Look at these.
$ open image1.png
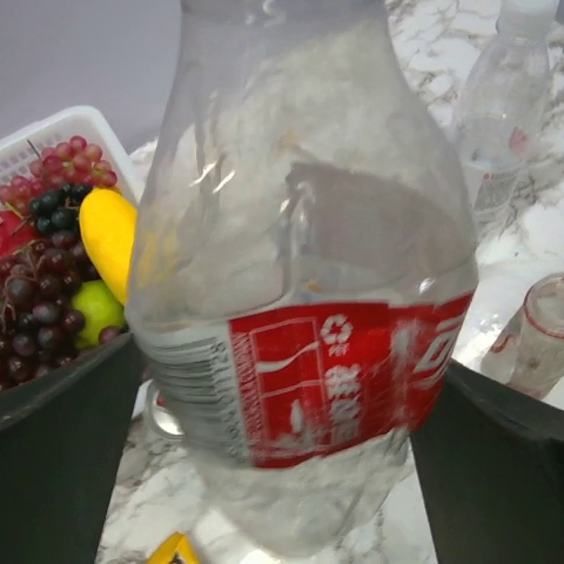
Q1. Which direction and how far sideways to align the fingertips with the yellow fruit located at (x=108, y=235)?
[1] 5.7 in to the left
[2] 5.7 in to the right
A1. 1

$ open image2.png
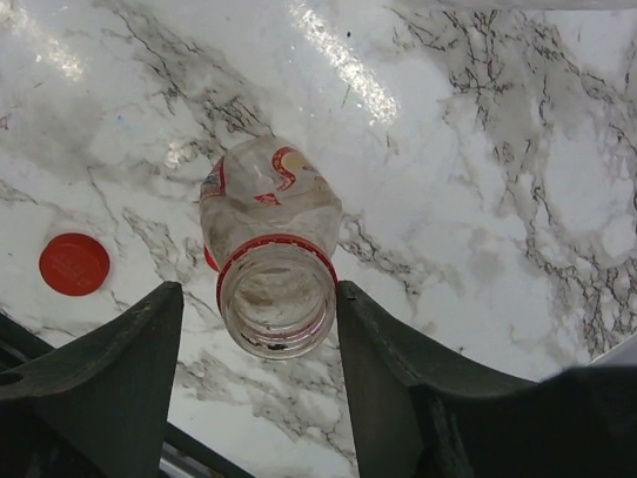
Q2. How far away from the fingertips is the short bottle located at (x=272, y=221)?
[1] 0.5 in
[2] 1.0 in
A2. 2

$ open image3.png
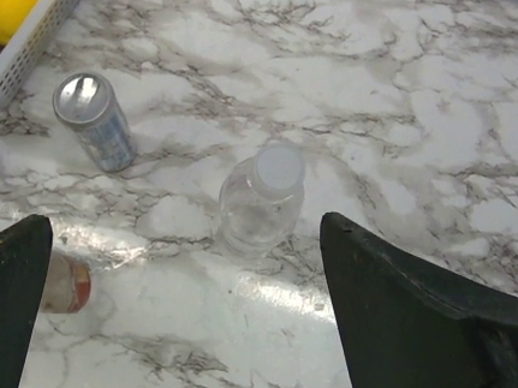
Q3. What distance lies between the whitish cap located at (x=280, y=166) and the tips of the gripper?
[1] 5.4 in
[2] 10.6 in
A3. 1

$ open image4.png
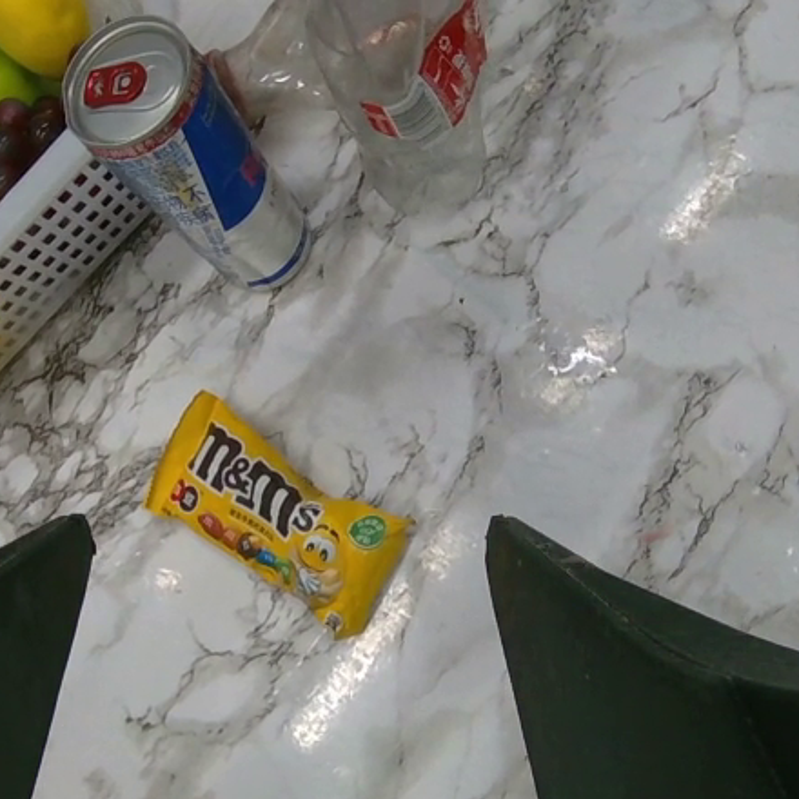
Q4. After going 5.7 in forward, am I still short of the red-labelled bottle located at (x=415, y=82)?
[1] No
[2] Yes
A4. 2

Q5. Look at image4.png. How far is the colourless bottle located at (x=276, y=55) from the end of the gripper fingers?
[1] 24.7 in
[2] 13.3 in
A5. 2

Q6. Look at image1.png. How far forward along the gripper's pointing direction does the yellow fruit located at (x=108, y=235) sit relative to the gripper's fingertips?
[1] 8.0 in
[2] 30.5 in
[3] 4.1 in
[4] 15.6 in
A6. 1

